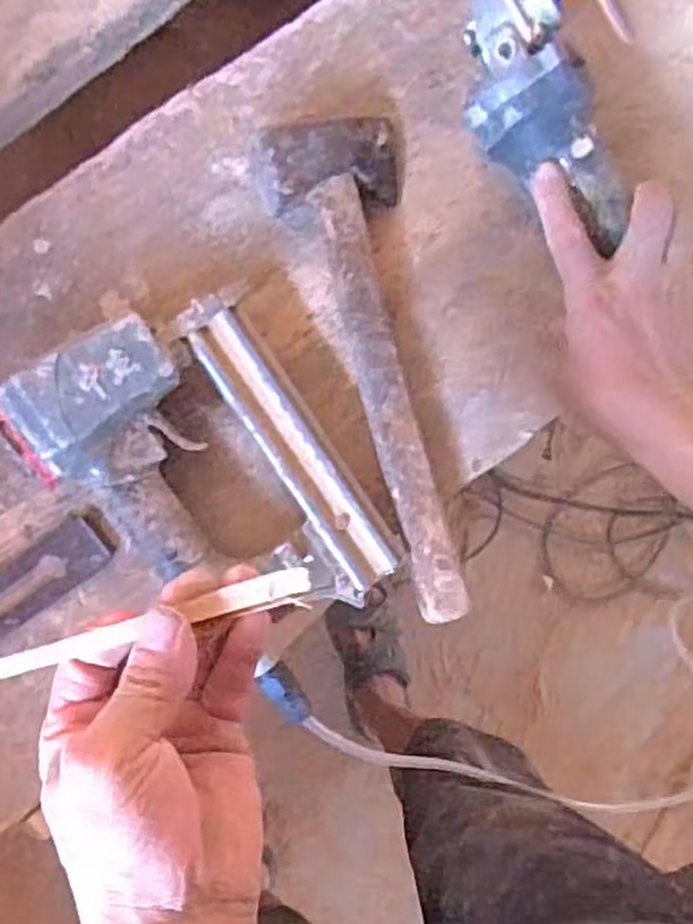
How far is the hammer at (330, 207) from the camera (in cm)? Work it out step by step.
Opposite edges: (346, 117), (425, 622)
Physical size parallel to the image plane ≈ 32.3 cm
Size in pixels = √((425 − 346)² + (622 − 117)²) = 511 px
Focal length ≈ 820 px
Distance = focal length × physical size ÷ size in pixels = 820 × 32.3 ÷ 511 = 51.8 cm
